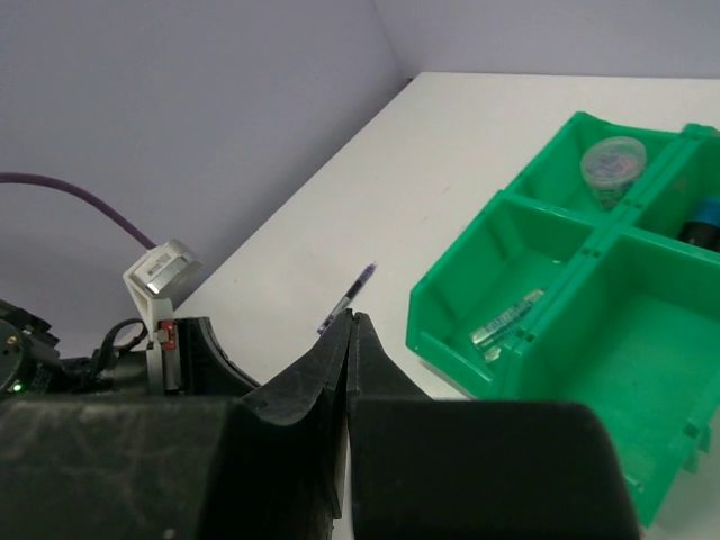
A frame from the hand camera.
the point at column 261, row 131 depth from viewpoint (centimetres) = 79.7
the point at column 127, row 215 distance from the point at column 2, row 296 (centimetres) = 20.4
farthest of the point at column 606, row 396 and the point at column 2, row 296 = point at column 2, row 296
distance camera to the point at column 146, row 208 (centimetres) = 72.0
depth to the point at column 486, row 150 (centimetres) = 63.4
depth at the point at column 545, row 46 (centimetres) = 64.8
